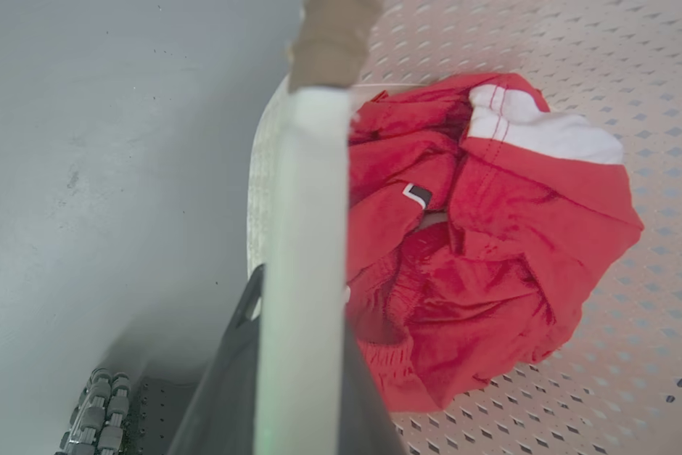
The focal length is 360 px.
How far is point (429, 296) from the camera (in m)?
0.215
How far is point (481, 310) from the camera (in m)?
0.208
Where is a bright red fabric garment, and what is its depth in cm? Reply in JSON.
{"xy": [473, 239], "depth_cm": 19.6}
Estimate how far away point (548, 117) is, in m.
0.191
